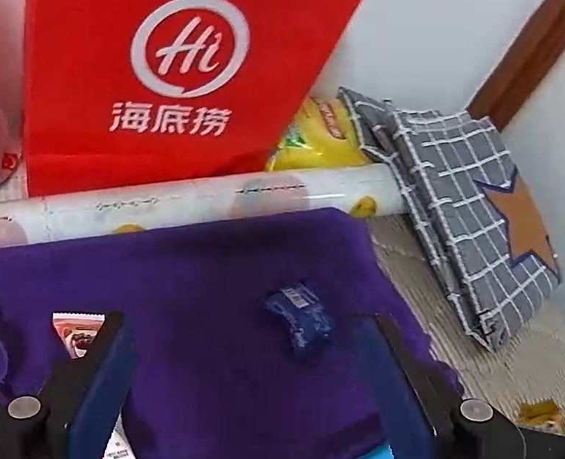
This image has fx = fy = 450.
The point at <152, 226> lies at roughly 333 millimeters from the camera.
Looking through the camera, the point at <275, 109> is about 375 millimeters away.
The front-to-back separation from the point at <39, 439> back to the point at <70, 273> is 233 millimeters.
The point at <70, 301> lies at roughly 295 millimeters from the camera.
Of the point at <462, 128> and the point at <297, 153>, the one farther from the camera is the point at <462, 128>.
